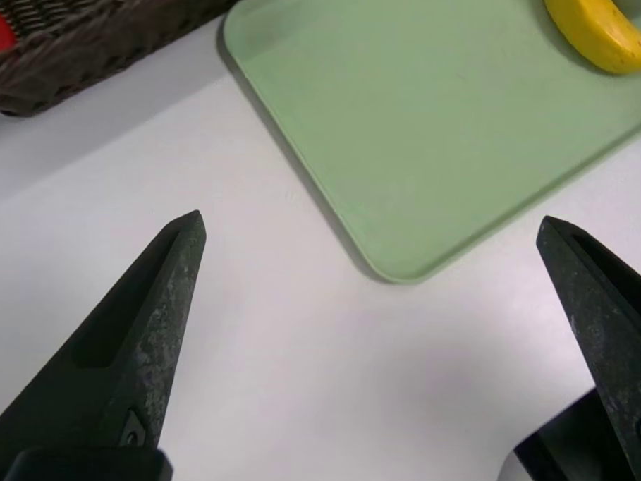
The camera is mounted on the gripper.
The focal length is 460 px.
closest between the surface at (448, 403) and the surface at (583, 428)	The surface at (448, 403)
the surface at (431, 361) depth value	340 mm
point-to-point distance the surface at (629, 89)–the surface at (448, 403)	306 mm
the surface at (472, 216) distance to camera	357 mm
the surface at (461, 240) observed depth	354 mm
the surface at (431, 361)–the surface at (583, 428) distance	204 mm
